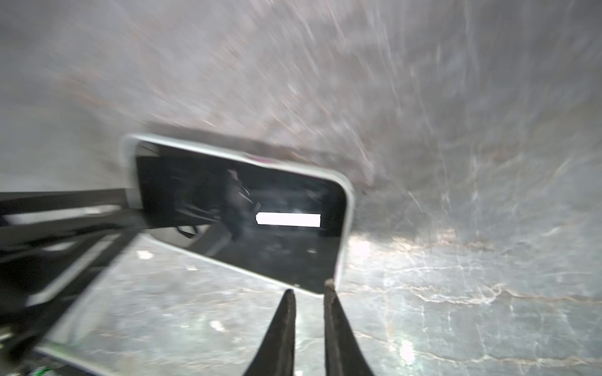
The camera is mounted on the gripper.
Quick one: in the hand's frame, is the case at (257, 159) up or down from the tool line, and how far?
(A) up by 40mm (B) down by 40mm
A

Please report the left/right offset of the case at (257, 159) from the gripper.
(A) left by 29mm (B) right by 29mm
A

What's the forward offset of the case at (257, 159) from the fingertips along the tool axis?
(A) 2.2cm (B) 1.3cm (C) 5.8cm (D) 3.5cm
C

